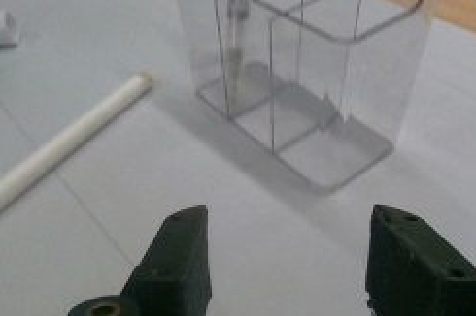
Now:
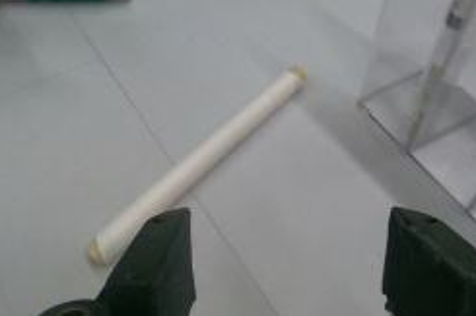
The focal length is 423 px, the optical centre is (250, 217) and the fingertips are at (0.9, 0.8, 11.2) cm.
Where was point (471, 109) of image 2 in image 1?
[280, 84]
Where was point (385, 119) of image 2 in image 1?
[216, 101]
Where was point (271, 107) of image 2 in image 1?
[122, 103]
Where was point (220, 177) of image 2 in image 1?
[80, 158]
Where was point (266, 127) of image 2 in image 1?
[120, 119]
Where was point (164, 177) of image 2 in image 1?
[25, 159]
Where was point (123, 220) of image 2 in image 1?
out of view
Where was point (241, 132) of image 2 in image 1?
[96, 122]
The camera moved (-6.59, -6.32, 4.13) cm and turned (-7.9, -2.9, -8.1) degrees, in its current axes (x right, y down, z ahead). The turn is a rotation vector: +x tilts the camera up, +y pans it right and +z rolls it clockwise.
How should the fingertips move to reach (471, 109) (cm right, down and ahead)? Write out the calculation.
Same point in image 1: (280, 84)
Lens distortion: small
Without the rotation = (280, 84) rotated by (7.9, 2.9, 8.1) degrees = (328, 23)
Parallax in x = 328 - 471 = -143 px
Pixels from centre = 328 - 250 = 78 px
Depth = (focal length × move right - pixels from centre × move ahead) / parallax = (423 × (-6.59) - 78 × 4.13) / (-143) = (-2787.57 - 322.14) / (-143) = -3109.71 / (-143) = 21.7 cm
Right of the camera = (x - centre x) × depth / focal length = (471 - 250) × 21.7 / 423 = 11.3 cm
Down from the camera = (y - centre y) × depth / focal length = (109 - 217) × 21.7 / 423 = -5.5 cm
From the fingertips = (right, down, depth) - fingertips = (11.3, -5.5, 21.7) - (0.9, 0.8, 11.2) = (10.4, -6.3, 10.5) cm
Between the fingers? no
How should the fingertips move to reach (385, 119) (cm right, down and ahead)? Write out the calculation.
Same point in image 1: (216, 101)
Lens distortion: small
Without the rotation = (216, 101) rotated by (7.9, 2.9, 8.1) degrees = (258, 34)
Parallax in x = 258 - 385 = -127 px
Pixels from centre = 258 - 250 = 8 px
Depth = (focal length × move right - pixels from centre × move ahead) / parallax = (423 × (-6.59) - 8 × 4.13) / (-127) = (-2787.57 - 33.04) / (-127) = -2820.61 / (-127) = 22.2 cm
Right of the camera = (x - centre x) × depth / focal length = (385 - 250) × 22.2 / 423 = 7.1 cm
Down from the camera = (y - centre y) × depth / focal length = (119 - 217) × 22.2 / 423 = -5.1 cm
From the fingertips = (right, down, depth) - fingertips = (7.1, -5.1, 22.2) - (0.9, 0.8, 11.2) = (6.2, -5.9, 11.0) cm
Between the fingers? no
